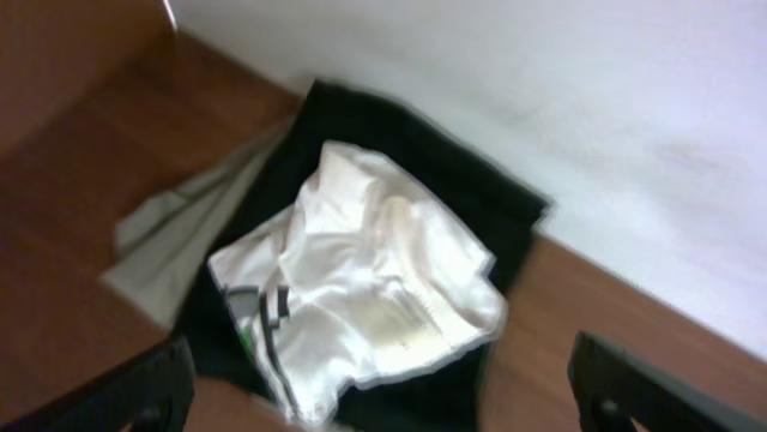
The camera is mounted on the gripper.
Give me the side offset to the beige garment at pixel (165, 234), measured from the fingertips. (Unit: centimeters) Just the number. Use signs: + is right.

-18.9

Forward distance along the approach axis, fingertips to the white fabric at pixel (379, 262) (centimeters)? Just the number.

19.7

Estimate the distance from the camera to the beige garment at pixel (165, 234). (Unit: centimeters) Just the number.

33.5

Q: lateral offset of the white fabric at pixel (379, 262) from the end effector's fingertips. (Unit: centimeters) Just the number. Positive means right.

-0.4

